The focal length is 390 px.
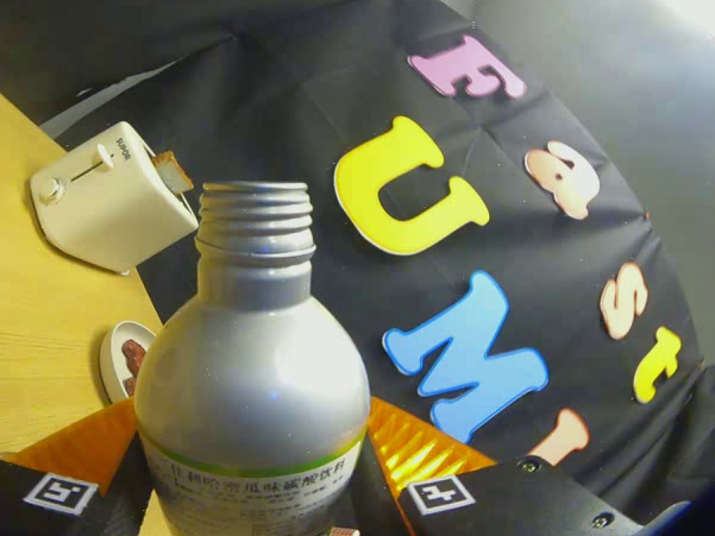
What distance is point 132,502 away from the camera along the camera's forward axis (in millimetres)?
76

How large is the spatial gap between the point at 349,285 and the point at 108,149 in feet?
1.61

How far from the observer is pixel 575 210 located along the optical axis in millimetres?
890

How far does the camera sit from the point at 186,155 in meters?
0.75

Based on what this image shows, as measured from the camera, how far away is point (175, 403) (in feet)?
0.26

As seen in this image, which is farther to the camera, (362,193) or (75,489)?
(362,193)

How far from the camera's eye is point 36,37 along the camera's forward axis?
1.593ft

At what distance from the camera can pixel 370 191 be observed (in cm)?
78.5

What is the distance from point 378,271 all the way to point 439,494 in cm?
67.0

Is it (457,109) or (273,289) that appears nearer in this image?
(273,289)

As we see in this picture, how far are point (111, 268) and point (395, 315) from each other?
500 millimetres

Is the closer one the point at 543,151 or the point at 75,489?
the point at 75,489

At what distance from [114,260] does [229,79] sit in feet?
2.12

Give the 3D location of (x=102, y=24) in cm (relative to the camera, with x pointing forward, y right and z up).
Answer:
(58.2, -53.9, 65.4)

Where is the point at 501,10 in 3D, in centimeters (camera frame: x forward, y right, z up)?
(182.9, 108.3, 177.1)

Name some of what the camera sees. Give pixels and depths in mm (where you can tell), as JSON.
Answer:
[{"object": "silver bottle", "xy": [251, 367], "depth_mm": 82}, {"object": "small round white coaster", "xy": [115, 361]}, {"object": "cream toaster", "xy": [111, 199], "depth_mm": 358}]

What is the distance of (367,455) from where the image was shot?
0.10m

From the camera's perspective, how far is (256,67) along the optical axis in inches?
33.33
